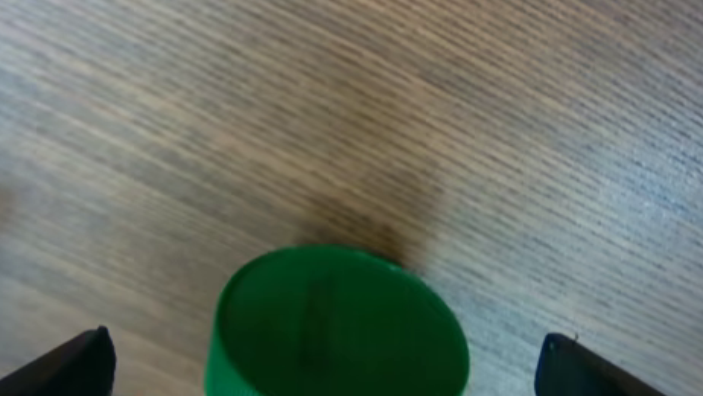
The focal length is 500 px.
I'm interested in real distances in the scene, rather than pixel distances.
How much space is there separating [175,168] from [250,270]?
0.137ft

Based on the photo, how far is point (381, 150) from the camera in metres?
0.142

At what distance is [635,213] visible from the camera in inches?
5.75

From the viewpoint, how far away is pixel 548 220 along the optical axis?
0.149 m

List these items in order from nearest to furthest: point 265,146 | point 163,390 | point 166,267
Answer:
point 265,146
point 166,267
point 163,390

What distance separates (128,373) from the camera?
0.636ft

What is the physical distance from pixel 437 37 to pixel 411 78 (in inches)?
0.49

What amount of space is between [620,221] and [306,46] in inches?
4.06

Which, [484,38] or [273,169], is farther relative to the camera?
[273,169]

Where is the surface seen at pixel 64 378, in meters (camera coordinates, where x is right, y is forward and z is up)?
(-0.046, 0.077, -0.029)

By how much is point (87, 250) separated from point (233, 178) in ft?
0.206

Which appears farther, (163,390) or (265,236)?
(163,390)

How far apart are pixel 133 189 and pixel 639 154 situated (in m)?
0.150

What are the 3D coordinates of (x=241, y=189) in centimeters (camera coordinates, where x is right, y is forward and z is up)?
(-3.4, 15.2, 0.3)

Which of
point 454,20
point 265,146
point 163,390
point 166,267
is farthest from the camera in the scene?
point 163,390

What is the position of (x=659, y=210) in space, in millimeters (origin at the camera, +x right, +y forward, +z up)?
(88, 145, -4)

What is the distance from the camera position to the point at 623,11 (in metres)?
0.121

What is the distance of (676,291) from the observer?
0.158m

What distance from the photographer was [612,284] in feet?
0.518

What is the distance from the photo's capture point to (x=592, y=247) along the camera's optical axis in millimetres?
152

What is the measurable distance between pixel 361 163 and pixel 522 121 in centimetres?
4.6

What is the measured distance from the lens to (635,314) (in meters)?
0.163

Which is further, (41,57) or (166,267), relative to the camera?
(166,267)
